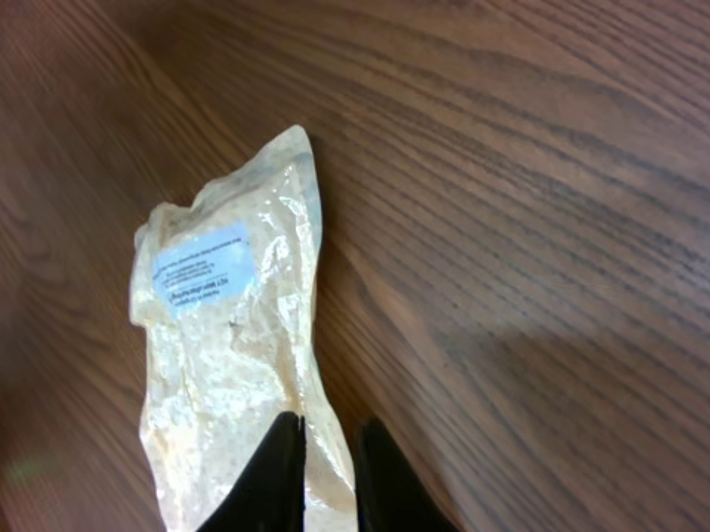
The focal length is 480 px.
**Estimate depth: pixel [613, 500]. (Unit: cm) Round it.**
18 cm from the camera.

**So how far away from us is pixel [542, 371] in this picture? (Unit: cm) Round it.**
Maybe 19 cm.

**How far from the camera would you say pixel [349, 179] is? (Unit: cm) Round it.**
About 24 cm from the camera.

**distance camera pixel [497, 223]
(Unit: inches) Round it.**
I'd say 8 in.

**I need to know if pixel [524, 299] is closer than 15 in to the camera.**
yes

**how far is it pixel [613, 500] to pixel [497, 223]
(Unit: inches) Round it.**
5 in or so.

